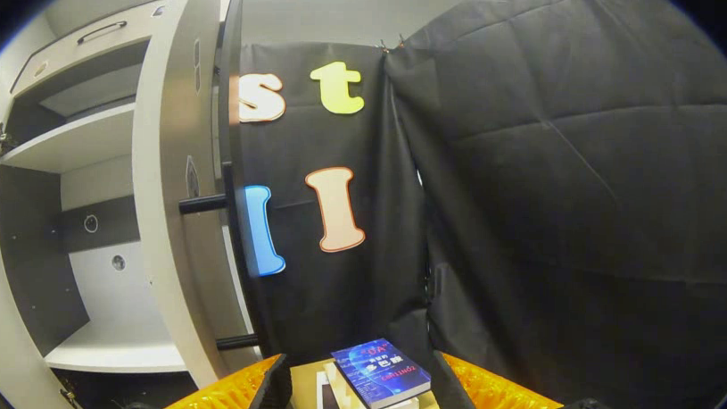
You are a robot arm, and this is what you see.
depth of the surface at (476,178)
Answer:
About 76.4 centimeters
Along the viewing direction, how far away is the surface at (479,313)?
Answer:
About 81.3 centimeters
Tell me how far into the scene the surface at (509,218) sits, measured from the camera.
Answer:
About 67.9 centimeters
